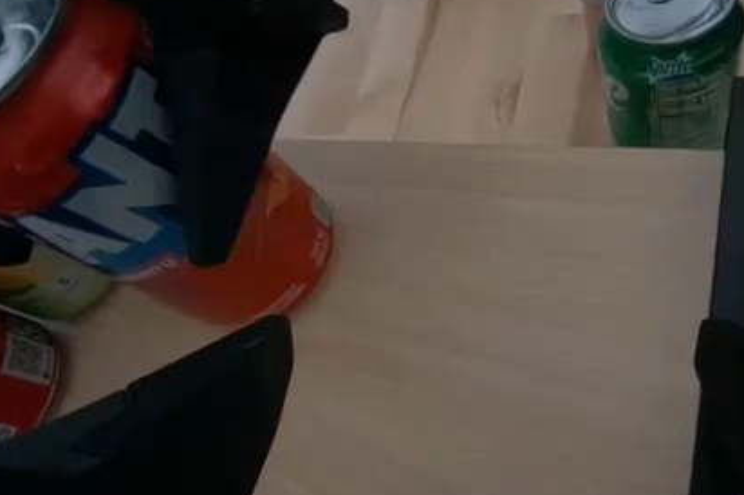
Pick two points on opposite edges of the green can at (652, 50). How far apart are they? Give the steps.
Real size ≈ 6.0 cm
Opposite edges: (599, 48), (738, 54)
Size in the image = √((738 - 599)² + (54 - 48)²) = 139 px
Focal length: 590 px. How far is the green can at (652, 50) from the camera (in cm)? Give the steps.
Distance from the camera = focal length × real size / size in the image = 590 × 6.0 / 139 = 25.5 cm
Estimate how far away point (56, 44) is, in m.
0.13
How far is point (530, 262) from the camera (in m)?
0.20
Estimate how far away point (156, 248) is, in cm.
16.1
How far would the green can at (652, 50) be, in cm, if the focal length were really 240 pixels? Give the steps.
Distance from the camera = focal length × real size / size in the image = 240 × 6.0 / 139 = 10.4 cm
